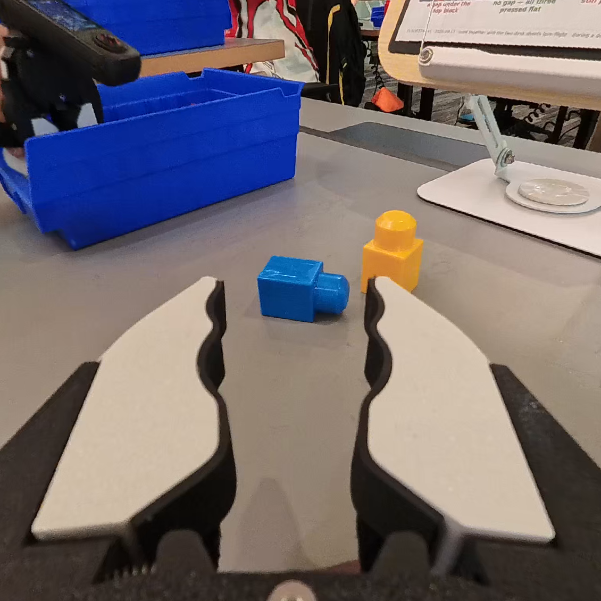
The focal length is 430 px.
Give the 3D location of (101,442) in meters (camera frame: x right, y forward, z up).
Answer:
(-0.034, 0.073, -0.025)

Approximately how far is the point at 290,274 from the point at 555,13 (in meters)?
0.266

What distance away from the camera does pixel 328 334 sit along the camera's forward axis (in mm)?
282

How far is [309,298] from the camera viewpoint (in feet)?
0.920

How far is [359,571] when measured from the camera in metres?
0.163

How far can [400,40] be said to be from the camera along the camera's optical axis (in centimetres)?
39.7

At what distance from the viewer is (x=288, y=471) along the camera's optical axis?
0.200 metres

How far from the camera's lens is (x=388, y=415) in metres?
0.079

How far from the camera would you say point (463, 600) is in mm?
49

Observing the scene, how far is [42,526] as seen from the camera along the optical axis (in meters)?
0.060

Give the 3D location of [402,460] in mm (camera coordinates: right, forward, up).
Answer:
(17, 70, -27)

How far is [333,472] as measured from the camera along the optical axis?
0.652 ft

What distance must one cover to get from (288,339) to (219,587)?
0.229 meters

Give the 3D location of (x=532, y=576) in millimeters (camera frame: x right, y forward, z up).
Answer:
(30, 55, -36)
